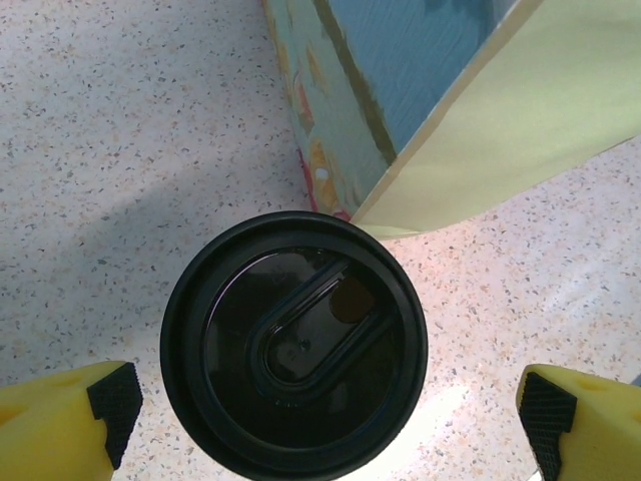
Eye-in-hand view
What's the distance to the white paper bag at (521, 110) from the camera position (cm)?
9.2 centimetres
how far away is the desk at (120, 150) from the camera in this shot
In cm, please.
24.2 centimetres
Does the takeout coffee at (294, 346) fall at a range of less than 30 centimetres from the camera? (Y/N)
Y
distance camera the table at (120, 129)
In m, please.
0.245 metres
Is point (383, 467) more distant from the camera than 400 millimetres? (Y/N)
N
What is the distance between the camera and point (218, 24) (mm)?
269 millimetres
